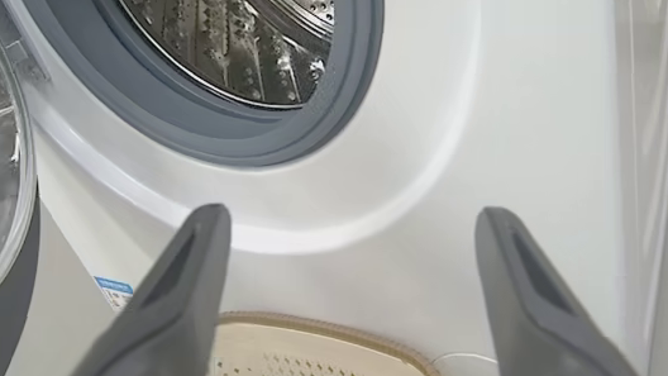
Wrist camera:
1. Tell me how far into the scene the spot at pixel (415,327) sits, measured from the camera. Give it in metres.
0.529
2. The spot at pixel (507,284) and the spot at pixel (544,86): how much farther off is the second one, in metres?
0.253
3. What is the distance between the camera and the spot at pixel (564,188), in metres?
0.378
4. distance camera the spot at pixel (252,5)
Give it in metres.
0.816
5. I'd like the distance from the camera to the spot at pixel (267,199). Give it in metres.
0.546
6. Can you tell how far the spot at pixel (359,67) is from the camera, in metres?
0.415
